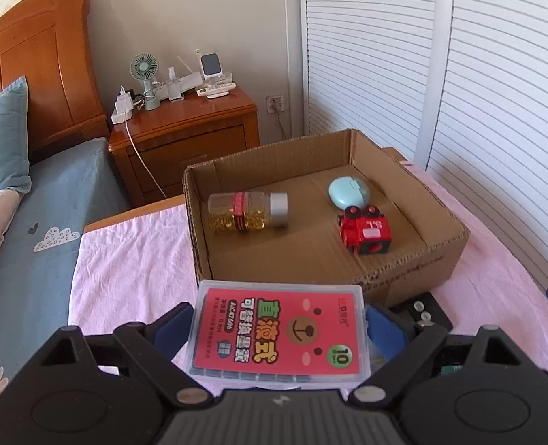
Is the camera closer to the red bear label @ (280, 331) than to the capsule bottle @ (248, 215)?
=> yes
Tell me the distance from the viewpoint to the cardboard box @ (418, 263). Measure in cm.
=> 23.4cm
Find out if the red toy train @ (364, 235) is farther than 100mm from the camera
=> yes
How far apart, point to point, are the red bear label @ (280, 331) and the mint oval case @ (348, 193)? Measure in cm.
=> 26.3cm
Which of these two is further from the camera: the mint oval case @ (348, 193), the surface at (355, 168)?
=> the surface at (355, 168)
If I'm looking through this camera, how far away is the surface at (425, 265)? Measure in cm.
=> 24.1cm
